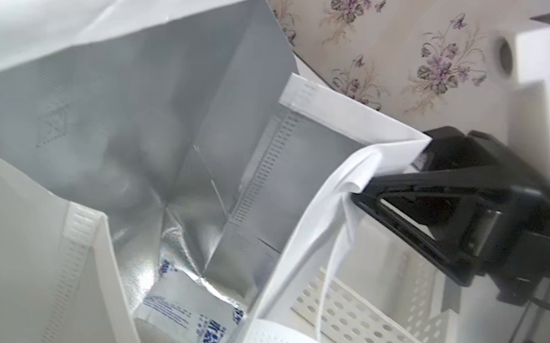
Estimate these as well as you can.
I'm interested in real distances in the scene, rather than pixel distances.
Going straight from pixel (382, 207) to pixel (547, 0) covers 0.624 meters.
The range from the camera to pixel (382, 207) is 0.273 meters.
The direct distance between pixel (522, 13) and pixel (456, 145) works out to 0.566 meters.
The z-distance from the camera to pixel (522, 13) is 0.745 meters.
Pixel (157, 4) is at a depth of 0.203 meters.
The range from the camera to pixel (456, 196) is 0.257 meters.
